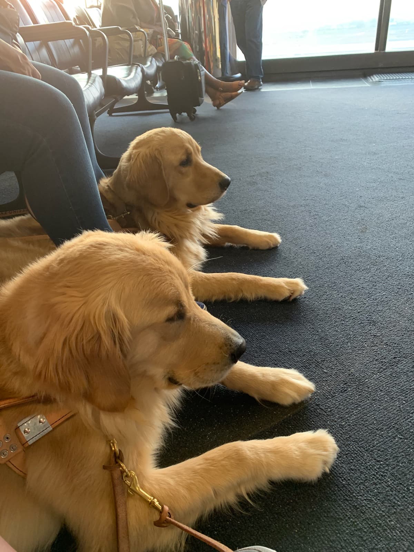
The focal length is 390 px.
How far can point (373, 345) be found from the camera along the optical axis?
5.62 feet

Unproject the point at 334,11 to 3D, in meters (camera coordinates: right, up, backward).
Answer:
(2.60, 5.38, -7.93)

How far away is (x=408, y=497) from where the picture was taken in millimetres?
1181

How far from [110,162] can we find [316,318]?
2993 millimetres

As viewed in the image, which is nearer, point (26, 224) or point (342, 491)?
point (342, 491)

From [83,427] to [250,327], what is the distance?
3.34 feet

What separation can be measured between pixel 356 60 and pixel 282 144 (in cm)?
447

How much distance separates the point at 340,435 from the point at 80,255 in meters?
1.07

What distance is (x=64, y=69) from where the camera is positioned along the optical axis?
188 inches

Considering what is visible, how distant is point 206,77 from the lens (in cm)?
569

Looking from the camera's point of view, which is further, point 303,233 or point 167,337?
point 303,233

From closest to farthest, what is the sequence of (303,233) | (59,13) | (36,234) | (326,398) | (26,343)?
(26,343)
(326,398)
(36,234)
(303,233)
(59,13)

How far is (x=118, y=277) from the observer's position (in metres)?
1.00

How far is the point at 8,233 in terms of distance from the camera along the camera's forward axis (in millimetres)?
2020

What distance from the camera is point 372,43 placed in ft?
24.5

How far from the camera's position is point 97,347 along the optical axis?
976mm

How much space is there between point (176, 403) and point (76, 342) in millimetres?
596

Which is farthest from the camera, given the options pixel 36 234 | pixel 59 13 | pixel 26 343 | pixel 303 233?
pixel 59 13

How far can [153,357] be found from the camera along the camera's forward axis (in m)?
1.12

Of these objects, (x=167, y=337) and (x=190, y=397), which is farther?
(x=190, y=397)

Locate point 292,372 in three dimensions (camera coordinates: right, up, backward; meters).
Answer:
(0.34, -0.39, -1.56)

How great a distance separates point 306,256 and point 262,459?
4.63 feet

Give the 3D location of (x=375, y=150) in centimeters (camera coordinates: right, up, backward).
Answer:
(163, 121, -378)
